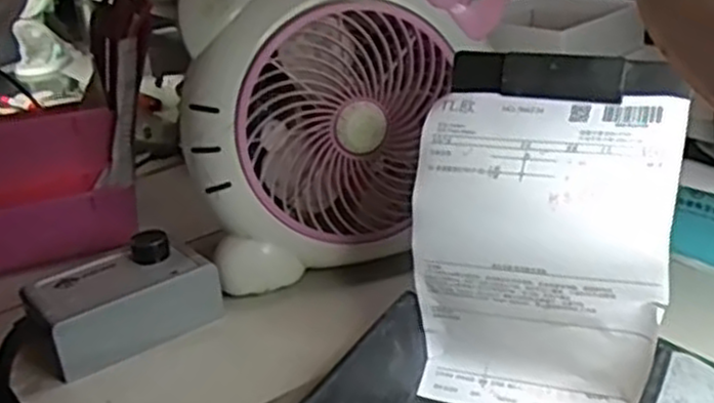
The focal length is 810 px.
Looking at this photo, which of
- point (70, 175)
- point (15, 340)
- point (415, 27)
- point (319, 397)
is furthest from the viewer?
point (70, 175)

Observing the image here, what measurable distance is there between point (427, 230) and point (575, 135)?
0.340 ft

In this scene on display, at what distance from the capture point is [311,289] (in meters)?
0.668

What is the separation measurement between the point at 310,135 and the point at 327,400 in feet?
0.871

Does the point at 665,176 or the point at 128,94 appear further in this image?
the point at 128,94

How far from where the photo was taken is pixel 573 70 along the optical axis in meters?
0.470

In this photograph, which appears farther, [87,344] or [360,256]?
[360,256]

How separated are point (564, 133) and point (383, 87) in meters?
0.217

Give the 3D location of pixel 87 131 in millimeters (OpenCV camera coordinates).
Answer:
(-231, -60, 693)

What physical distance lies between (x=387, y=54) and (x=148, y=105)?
56.0cm

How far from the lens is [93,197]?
0.717 m

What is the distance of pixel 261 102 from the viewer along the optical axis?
0.614 m

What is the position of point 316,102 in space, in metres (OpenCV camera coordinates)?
(-0.032, -0.078, 0.641)

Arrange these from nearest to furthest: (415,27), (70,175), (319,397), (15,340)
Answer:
(319,397) → (15,340) → (415,27) → (70,175)

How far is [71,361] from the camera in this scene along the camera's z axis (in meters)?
0.571

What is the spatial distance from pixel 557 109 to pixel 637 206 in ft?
0.252

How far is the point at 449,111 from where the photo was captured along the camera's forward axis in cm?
50.2

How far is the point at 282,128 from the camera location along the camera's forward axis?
63.3cm

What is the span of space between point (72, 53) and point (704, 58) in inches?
57.41

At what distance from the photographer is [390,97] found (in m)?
0.653

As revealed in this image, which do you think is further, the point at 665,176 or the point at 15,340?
the point at 15,340

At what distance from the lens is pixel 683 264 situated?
0.664 meters

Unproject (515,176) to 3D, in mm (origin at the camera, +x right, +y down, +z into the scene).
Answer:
(91, -14, 470)
